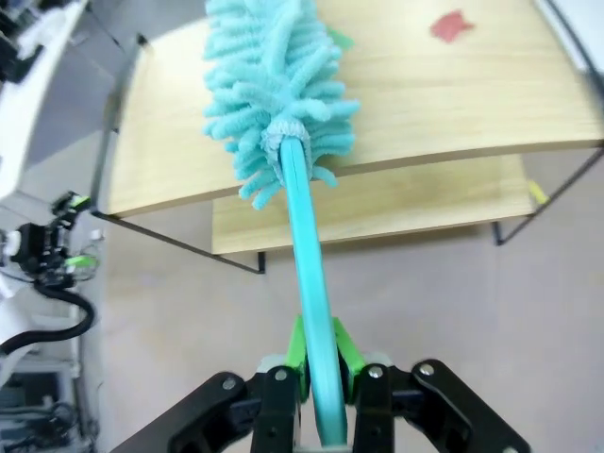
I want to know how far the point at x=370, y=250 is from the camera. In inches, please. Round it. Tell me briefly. I'd estimate 21 inches.
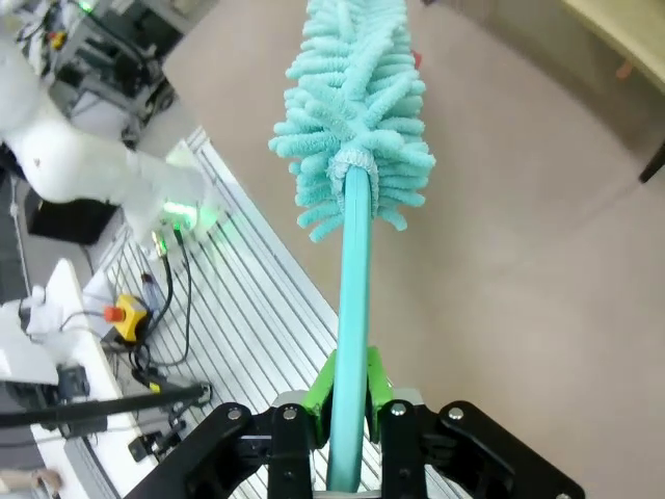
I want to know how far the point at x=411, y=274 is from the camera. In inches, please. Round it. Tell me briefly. I'd estimate 17 inches.
